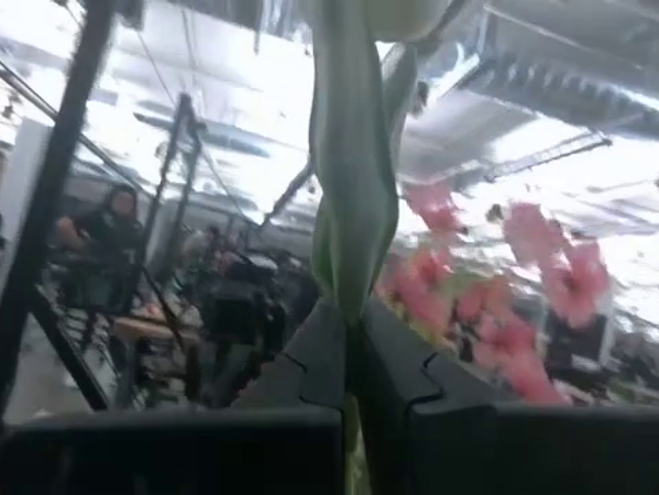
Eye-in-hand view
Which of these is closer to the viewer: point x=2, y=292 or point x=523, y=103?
point x=2, y=292

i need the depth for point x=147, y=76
3.67 m.

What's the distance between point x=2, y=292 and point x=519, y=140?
Around 4.01 m, point to point.

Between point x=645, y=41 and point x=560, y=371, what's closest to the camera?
Point x=645, y=41 is nearer.

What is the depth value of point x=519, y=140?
3.88 m, roughly.

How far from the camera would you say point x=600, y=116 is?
Estimated at 3.34 m.

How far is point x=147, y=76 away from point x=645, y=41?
Just about 3.62 m.

